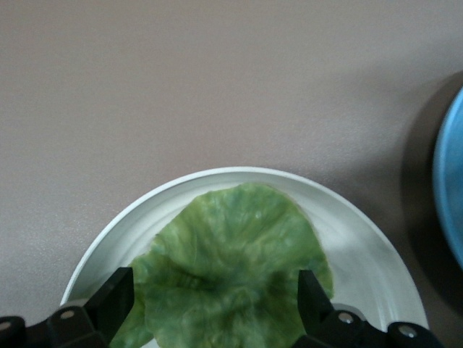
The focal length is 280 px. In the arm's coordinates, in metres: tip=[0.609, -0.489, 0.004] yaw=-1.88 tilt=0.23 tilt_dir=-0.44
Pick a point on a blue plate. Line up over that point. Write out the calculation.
Blue plate: at (447, 174)
Spot straight below the gripper: (216, 283)
Offset right in the picture ≈ 0.143 m
Offset up in the picture ≈ 0.061 m
Picture right, in the arm's axes = (cos(yaw), sin(yaw)) = (cos(-1.88), sin(-1.88)) = (-0.304, -0.953)
Picture up, in the arm's axes = (-sin(yaw), cos(yaw)) = (0.953, -0.304)
Move = offset right × picture right + offset up × picture up = 0.143 × (-0.304, -0.953) + 0.061 × (0.953, -0.304) = (0.015, -0.155) m
Goal = tip + move = (0.609, -0.489) + (0.015, -0.155) = (0.624, -0.644) m
Distance to move = √(0.015² + (-0.155)²) = 0.156 m
Lined up to begin with (within 0.02 m)? 0.156 ≥ 0.02, so no
